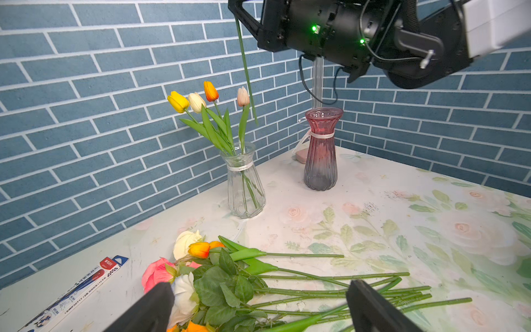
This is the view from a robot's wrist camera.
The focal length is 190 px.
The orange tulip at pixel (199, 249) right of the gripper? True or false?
false
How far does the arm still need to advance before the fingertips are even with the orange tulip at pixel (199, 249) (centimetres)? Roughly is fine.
Roughly 22 centimetres.
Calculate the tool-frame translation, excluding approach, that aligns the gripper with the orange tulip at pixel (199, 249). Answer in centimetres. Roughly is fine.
Left: 12 centimetres, down: 21 centimetres.
